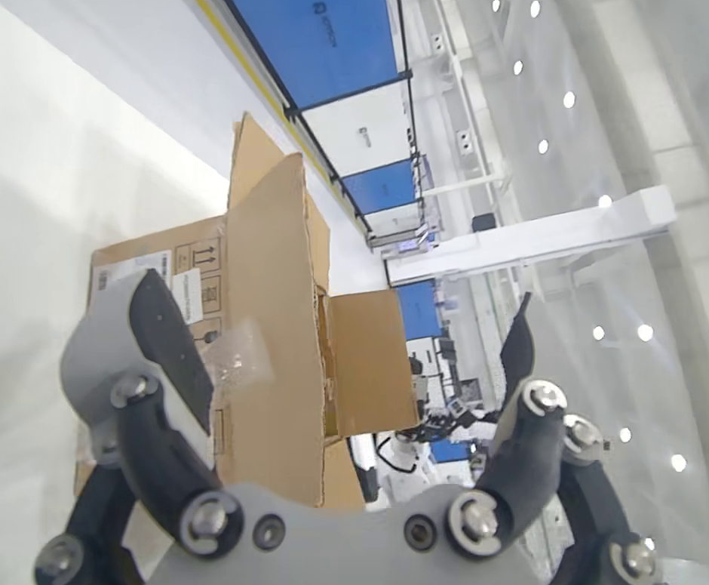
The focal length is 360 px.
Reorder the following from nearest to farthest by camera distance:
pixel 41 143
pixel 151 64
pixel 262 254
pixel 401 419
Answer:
pixel 262 254, pixel 41 143, pixel 401 419, pixel 151 64

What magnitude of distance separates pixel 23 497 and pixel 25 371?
0.320 feet

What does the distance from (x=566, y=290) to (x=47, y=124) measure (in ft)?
29.29

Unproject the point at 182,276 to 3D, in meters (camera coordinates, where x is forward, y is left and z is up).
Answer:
(0.319, 0.155, 0.014)

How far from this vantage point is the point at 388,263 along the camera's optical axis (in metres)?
7.67

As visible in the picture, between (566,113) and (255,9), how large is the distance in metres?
6.67

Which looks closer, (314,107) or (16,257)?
(16,257)

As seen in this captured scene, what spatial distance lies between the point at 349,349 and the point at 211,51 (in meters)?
2.31

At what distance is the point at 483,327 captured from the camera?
8.24 metres

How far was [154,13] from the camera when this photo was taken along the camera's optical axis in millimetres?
1557

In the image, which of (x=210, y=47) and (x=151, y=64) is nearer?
(x=151, y=64)

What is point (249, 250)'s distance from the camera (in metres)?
0.28

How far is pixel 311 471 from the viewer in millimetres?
203

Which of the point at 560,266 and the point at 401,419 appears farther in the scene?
the point at 560,266

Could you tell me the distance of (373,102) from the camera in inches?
123.88

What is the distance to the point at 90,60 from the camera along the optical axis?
1166mm

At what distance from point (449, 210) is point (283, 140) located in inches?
208.15

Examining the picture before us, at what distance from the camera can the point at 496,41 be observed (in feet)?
23.73

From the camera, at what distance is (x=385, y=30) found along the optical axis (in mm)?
2438

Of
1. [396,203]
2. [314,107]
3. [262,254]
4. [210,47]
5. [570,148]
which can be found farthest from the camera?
[570,148]

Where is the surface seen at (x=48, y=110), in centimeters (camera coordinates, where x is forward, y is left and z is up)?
(33.6, 31.1, 18.4)

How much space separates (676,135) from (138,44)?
7.26 meters

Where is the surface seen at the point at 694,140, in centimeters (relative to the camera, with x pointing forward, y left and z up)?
(526.1, -529.6, 235.3)
